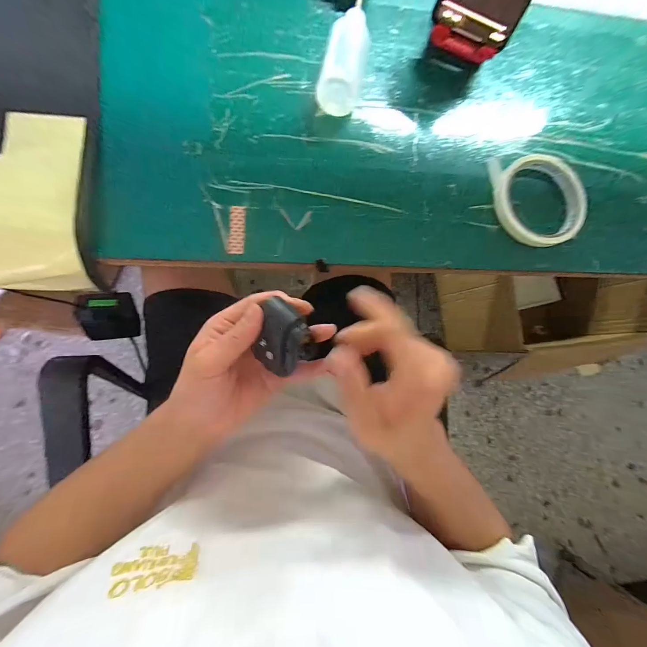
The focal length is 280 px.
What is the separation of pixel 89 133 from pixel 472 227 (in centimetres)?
36.1

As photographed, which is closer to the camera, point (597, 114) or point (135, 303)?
point (597, 114)

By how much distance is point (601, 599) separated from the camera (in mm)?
815

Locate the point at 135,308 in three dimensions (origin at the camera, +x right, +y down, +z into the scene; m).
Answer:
(-0.309, -0.024, 0.465)

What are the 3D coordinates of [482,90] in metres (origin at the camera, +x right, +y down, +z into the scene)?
(0.166, -0.243, 0.297)

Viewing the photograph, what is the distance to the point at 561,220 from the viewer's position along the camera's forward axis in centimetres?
29.4

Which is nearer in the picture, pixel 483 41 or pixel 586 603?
pixel 483 41

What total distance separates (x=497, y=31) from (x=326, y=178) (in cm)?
20.6

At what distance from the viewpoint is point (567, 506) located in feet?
3.65

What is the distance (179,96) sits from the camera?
259 millimetres

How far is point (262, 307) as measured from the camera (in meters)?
0.21

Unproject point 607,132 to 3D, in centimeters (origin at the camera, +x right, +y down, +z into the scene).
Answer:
(31.7, -21.3, 31.4)

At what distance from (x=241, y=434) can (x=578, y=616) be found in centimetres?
128.0

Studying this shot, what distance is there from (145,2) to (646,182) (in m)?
0.54

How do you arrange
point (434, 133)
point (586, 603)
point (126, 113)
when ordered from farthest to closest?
point (586, 603) > point (434, 133) > point (126, 113)

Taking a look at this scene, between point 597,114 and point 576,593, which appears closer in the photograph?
point 597,114

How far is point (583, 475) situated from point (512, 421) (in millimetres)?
353

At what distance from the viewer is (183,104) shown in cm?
25.8

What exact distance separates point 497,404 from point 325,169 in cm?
110.4

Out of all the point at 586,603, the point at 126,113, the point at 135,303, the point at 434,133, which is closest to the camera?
the point at 126,113

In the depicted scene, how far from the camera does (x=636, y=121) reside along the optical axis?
31.9 cm

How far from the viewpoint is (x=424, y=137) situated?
287mm

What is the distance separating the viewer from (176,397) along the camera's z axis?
21.7 centimetres
